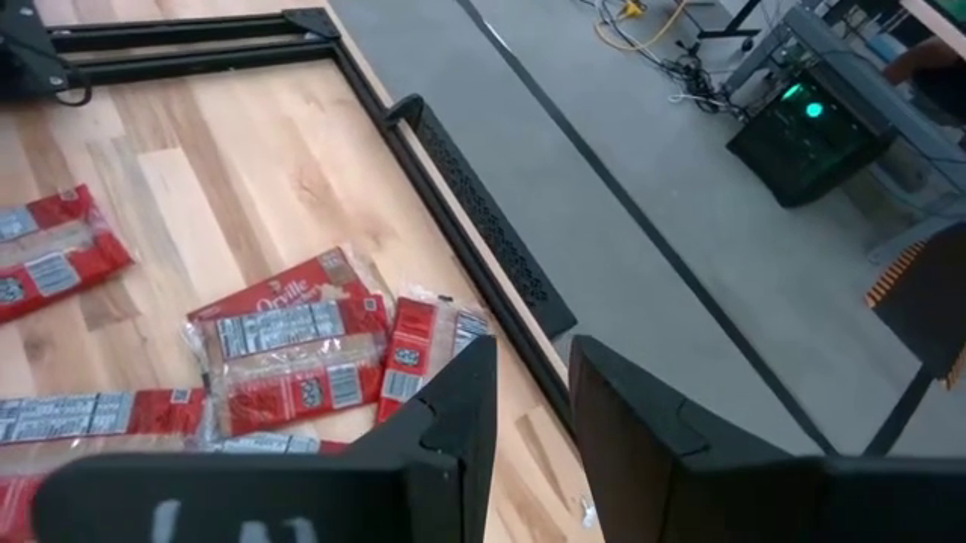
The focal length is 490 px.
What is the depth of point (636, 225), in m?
2.142
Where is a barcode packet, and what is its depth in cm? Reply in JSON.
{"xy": [293, 356], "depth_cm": 46.0}
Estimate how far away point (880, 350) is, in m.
2.230
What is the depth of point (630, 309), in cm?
188.5
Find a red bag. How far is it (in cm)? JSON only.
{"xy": [62, 249], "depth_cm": 43.2}
